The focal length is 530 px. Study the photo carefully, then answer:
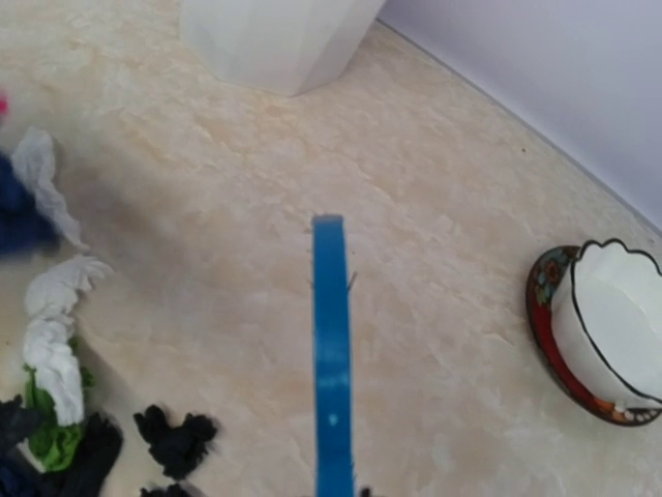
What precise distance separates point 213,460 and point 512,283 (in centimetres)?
26.8

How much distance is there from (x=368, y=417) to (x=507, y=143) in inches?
13.13

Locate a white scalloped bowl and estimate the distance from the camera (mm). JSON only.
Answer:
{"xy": [617, 331], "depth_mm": 400}

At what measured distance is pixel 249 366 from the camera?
1.002ft

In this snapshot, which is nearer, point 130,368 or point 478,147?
point 130,368

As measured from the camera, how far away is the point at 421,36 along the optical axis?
22.41 inches

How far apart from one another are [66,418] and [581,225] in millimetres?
464

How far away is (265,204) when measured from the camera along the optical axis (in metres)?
0.374

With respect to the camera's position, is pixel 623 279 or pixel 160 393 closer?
pixel 160 393

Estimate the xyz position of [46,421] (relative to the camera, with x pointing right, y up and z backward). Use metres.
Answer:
(-0.130, -0.080, -0.221)

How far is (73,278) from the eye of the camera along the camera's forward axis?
0.290 m

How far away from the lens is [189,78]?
421 millimetres

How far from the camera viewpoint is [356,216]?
395 millimetres

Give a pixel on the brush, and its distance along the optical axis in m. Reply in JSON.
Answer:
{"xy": [331, 363], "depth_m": 0.106}

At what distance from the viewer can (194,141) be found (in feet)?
1.265

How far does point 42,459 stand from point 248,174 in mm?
239

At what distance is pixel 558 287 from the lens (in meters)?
0.391

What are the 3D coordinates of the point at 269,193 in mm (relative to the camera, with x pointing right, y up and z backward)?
(-41, 41, -382)

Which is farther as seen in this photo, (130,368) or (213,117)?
(213,117)
